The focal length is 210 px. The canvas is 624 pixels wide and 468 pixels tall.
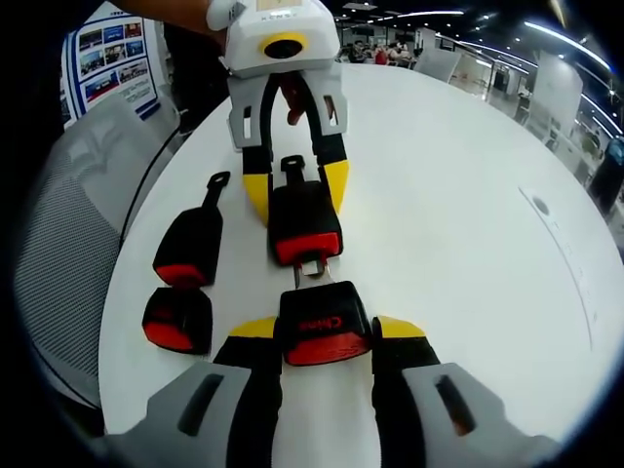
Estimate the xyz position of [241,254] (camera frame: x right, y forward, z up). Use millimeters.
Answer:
(-65, 163, -21)

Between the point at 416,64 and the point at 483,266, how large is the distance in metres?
1.653

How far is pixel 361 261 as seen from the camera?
15.5 centimetres

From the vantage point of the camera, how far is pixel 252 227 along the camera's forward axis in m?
0.182

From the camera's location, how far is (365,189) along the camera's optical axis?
0.209m

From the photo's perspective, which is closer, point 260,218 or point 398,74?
point 260,218

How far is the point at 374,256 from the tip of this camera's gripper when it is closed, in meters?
0.064

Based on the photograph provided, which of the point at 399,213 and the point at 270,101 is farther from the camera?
the point at 399,213

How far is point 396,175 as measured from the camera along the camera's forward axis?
0.224 meters

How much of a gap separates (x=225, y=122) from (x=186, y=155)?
5.71 inches

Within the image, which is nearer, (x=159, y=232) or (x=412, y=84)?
(x=159, y=232)

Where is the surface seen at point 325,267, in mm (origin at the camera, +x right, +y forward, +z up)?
(4, 145, -27)

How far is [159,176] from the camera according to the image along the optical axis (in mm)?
268

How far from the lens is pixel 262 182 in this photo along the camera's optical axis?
159 millimetres

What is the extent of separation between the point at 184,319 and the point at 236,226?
10.3 cm

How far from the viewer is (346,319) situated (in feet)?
0.344

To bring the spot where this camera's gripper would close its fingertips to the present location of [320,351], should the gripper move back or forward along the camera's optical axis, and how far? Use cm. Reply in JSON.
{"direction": "back", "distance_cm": 3.0}

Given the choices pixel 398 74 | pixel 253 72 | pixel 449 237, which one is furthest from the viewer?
pixel 398 74

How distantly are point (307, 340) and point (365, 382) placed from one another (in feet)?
0.159

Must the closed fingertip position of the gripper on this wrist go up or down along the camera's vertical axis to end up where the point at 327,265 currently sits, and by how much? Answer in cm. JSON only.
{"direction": "up", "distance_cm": 3.6}

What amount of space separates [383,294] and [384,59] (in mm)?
5075

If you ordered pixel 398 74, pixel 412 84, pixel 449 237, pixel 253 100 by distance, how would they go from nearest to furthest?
pixel 253 100, pixel 449 237, pixel 412 84, pixel 398 74

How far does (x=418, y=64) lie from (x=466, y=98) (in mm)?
809

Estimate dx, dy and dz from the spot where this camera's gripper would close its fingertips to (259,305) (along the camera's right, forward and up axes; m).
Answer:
(-0.046, 0.009, 0.008)

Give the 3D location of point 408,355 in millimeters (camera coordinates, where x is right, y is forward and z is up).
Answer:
(35, 66, -50)

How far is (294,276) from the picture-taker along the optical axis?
5.80 inches

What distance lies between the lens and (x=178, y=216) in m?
0.162
